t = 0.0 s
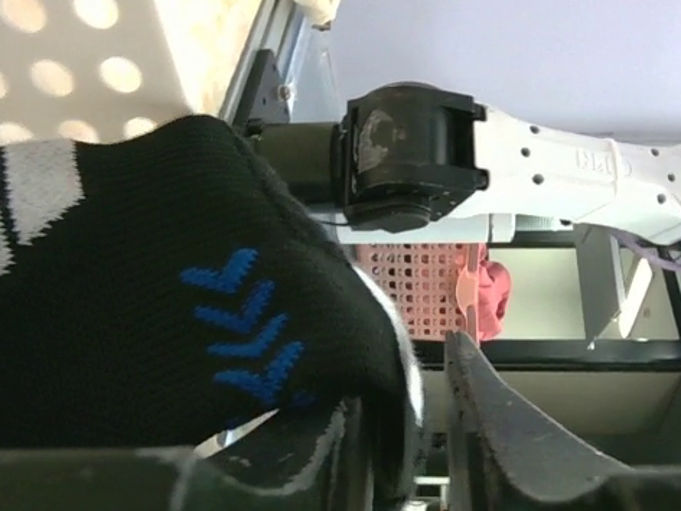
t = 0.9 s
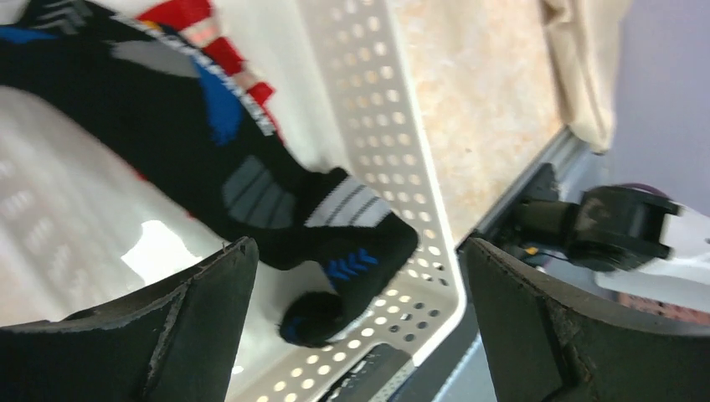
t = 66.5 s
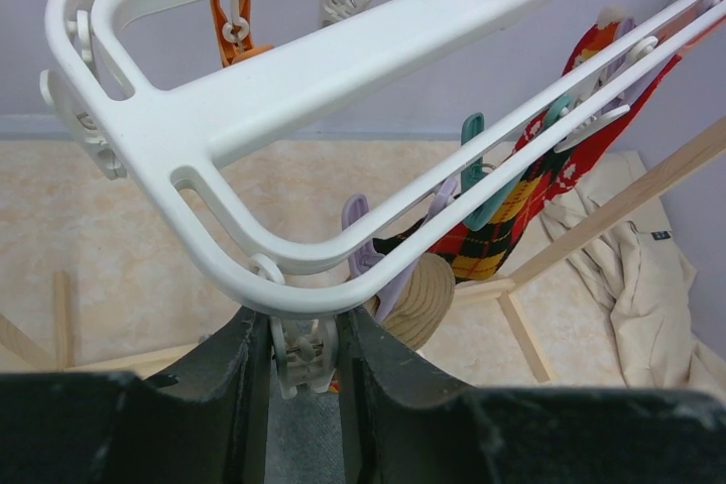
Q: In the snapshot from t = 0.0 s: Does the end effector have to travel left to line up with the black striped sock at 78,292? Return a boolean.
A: true
